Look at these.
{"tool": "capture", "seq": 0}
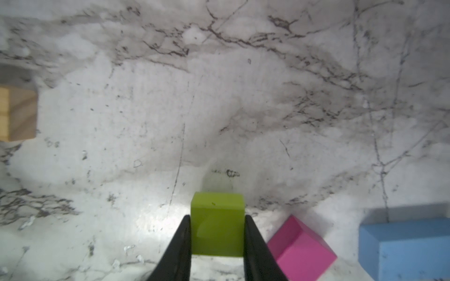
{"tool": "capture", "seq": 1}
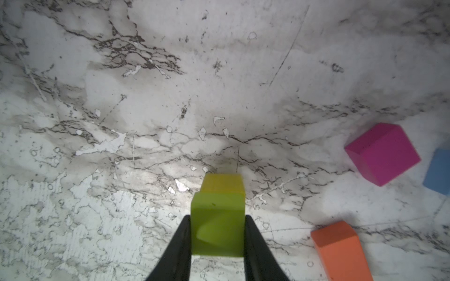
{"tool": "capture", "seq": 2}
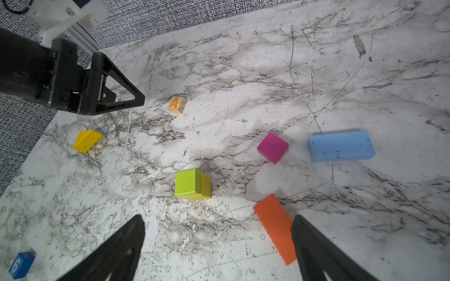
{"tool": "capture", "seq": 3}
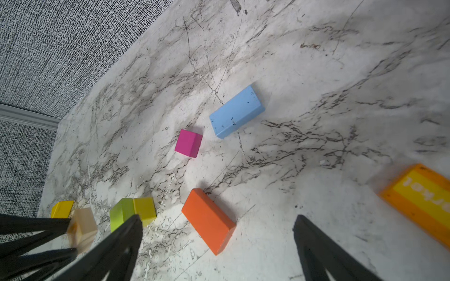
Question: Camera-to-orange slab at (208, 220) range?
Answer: Roughly 16.1 cm.

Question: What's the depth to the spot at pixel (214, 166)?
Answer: I'd say 19.0 cm.

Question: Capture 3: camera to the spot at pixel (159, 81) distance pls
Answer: 30.3 cm, roughly.

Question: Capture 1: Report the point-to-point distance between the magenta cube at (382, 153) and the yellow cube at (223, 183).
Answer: Around 11.0 cm, point to point.

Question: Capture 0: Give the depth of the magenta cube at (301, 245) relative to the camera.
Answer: Close to 9.6 cm.

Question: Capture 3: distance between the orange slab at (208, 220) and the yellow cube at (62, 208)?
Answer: Roughly 43.1 cm.

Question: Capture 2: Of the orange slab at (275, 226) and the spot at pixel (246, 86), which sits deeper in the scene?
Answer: The spot at pixel (246, 86), by depth.

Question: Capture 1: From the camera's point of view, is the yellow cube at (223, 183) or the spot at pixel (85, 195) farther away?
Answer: The spot at pixel (85, 195), by depth.

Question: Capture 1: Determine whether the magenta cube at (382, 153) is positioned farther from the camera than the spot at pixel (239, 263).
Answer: no

